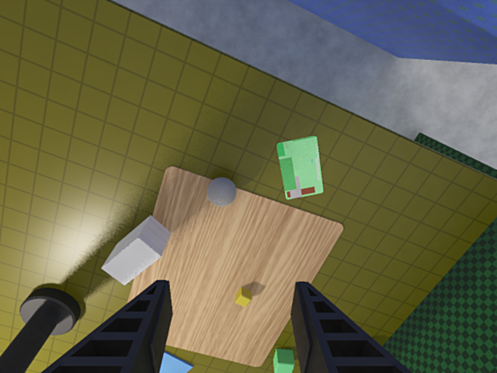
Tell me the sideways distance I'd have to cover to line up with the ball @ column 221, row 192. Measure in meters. Left by 0.022 metres
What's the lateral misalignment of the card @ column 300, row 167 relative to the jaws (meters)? Right by 0.087 metres
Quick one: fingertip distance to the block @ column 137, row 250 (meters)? 0.323 metres
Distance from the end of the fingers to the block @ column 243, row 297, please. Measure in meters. 0.397 metres
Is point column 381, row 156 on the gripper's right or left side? Right
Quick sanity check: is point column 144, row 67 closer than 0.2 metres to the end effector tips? No
